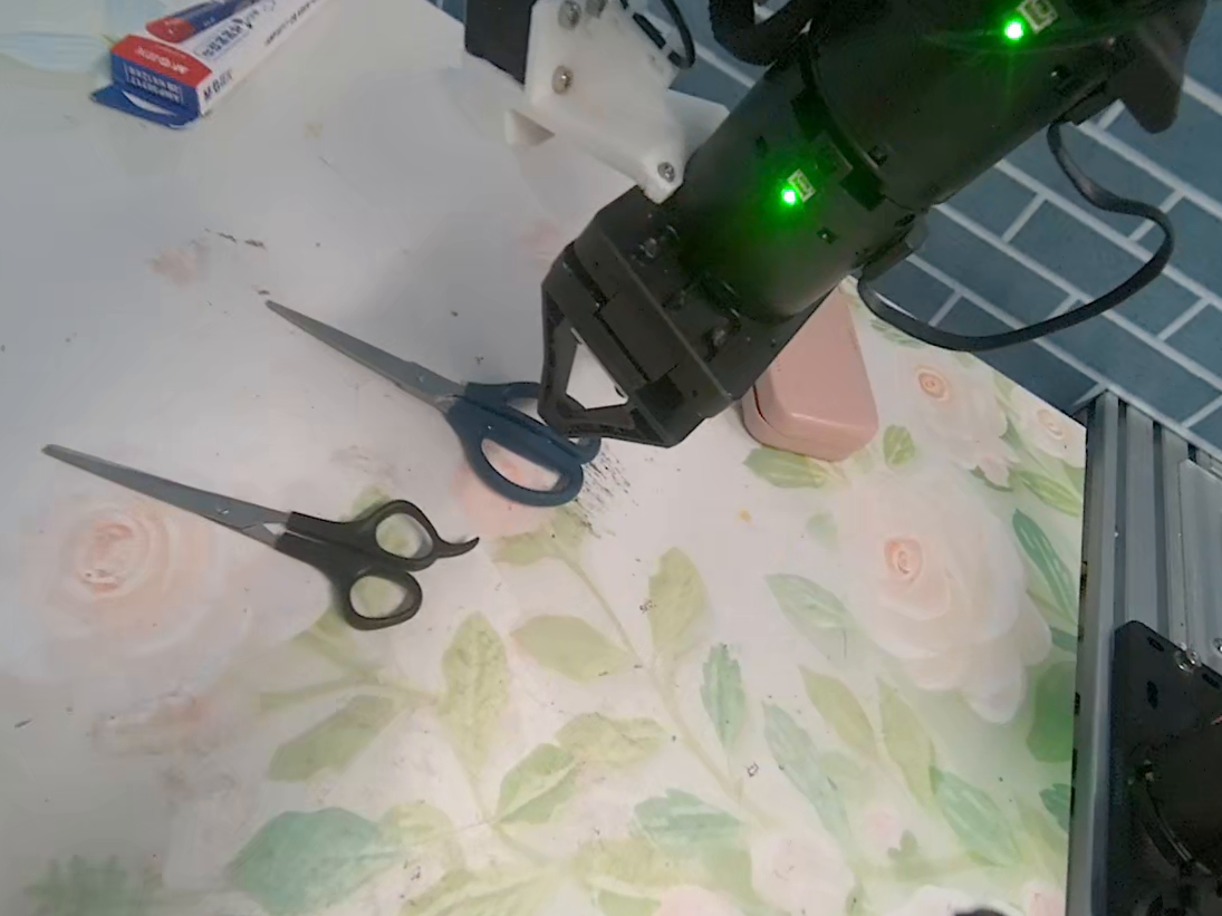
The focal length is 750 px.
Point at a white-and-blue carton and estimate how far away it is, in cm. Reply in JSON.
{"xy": [217, 39], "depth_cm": 41.2}
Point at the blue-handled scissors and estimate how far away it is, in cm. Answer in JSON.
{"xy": [494, 445], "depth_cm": 34.8}
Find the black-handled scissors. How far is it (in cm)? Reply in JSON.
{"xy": [356, 550], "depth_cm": 29.7}
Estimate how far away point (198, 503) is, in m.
0.290
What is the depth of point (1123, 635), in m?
0.409
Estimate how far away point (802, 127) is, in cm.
18.4
